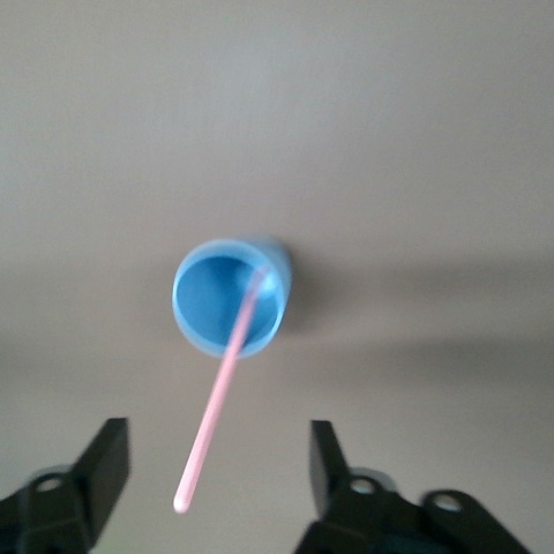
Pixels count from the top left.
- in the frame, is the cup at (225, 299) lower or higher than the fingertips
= higher
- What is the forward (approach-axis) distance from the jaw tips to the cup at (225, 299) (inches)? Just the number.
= 9
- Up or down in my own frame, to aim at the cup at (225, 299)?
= up
